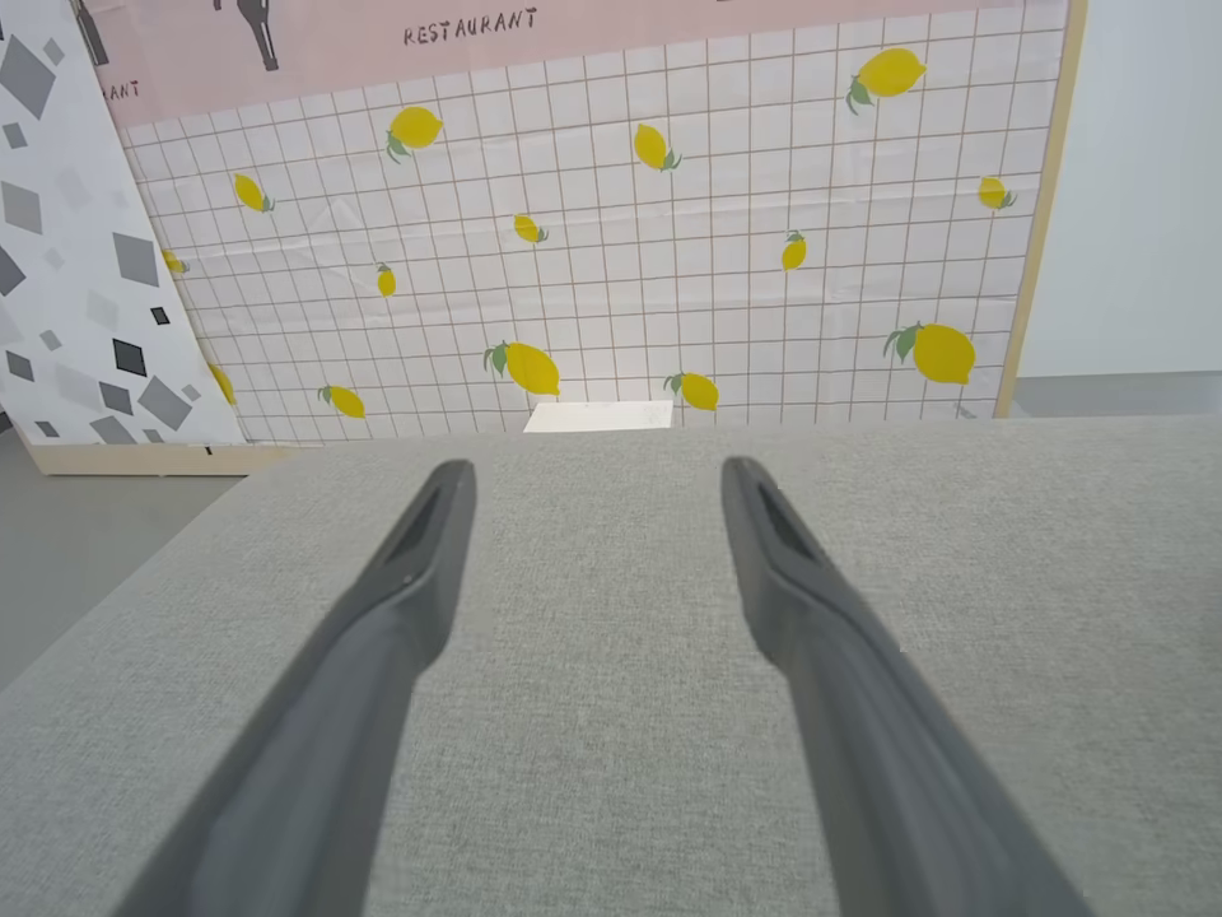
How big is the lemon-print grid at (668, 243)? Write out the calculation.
True span ≈ 125.8 cm
Edges: (184, 293), (1034, 207)
Span in pixels = √((1034 - 184)² + (293 - 207)²) = 854 px
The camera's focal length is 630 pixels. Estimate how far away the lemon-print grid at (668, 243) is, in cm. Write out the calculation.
Distance from the camera = focal length · true span / span in pixels = 630 · 125.8 / 854 = 92.8 cm
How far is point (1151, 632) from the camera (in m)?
0.23
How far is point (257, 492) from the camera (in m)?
0.47
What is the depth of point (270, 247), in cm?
97.8
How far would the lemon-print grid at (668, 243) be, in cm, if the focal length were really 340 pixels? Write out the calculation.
Distance from the camera = focal length · true span / span in pixels = 340 · 125.8 / 854 = 50.1 cm
